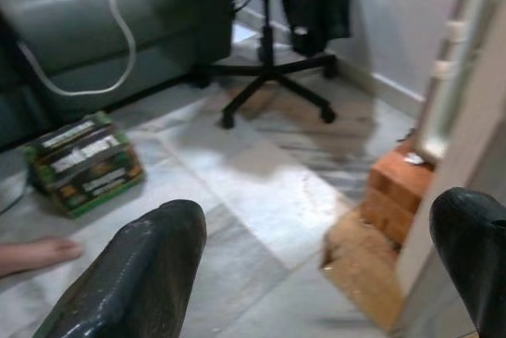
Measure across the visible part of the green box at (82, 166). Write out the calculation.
Actual size ≈ 23.0 cm
Edges: (64, 127), (101, 204)
Apparent size = √((101 - 64)² + (204 - 127)²) = 85 px
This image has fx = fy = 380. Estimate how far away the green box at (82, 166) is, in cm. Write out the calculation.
Distance from the camera = focal length × actual size / apparent size = 380 × 23.0 / 85 = 102.8 cm
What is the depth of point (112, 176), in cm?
103.0
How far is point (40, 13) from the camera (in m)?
0.977
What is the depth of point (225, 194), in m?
1.087
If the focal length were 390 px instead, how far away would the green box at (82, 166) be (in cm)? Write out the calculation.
Distance from the camera = focal length × actual size / apparent size = 390 × 23.0 / 85 = 105.5 cm
